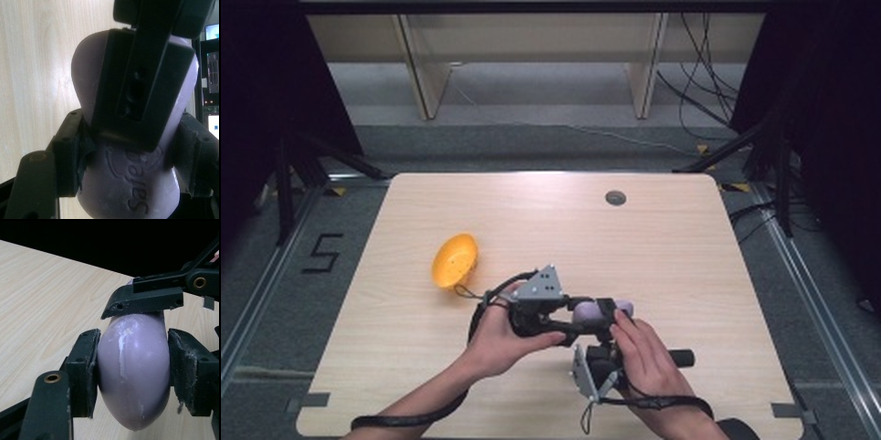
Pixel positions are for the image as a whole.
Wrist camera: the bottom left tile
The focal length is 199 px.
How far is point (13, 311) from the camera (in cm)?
31.3
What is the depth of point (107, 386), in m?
0.072
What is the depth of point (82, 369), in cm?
7.0
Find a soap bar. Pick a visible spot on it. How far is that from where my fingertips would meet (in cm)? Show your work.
Where the fingertips would meet: at (135, 343), depth ≈ 11.4 cm
Soap bar: at (133, 372), depth ≈ 6.7 cm
Forward = object depth - fingertip depth = 6.7 - 11.4 = -4.7 cm
Right of the fingertips ≈ -0.4 cm
Down from the fingertips ≈ 0.7 cm
Straight-line distance = √(forward² + right² + down²) = √((-4.7)² + (-0.4)² + 0.7²) = 4.8 cm
